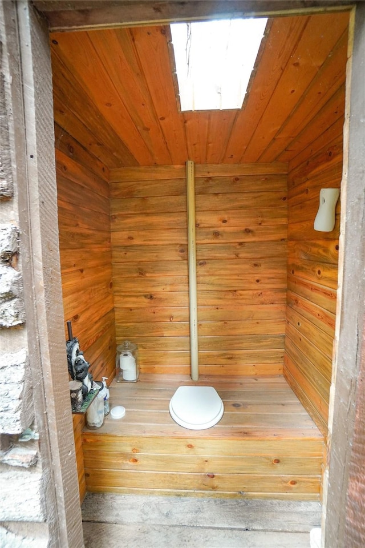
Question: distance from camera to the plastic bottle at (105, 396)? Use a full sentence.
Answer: The plastic bottle at (105, 396) lies at roughly 150 centimetres from the camera.

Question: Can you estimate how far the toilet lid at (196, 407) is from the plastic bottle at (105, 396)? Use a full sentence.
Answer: The segment joining the plastic bottle at (105, 396) and the toilet lid at (196, 407) has a length of 56 centimetres.

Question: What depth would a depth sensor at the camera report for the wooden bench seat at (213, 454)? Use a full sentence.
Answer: Seen from the camera, the wooden bench seat at (213, 454) lies at a depth of 138 centimetres.

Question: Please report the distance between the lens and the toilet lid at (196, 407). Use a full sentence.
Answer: From the look of it, the toilet lid at (196, 407) is 152 centimetres from the camera.

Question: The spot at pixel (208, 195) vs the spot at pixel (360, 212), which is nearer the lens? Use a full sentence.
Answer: Between the spot at pixel (360, 212) and the spot at pixel (208, 195), the nearer to the camera turns out to be the spot at pixel (360, 212).

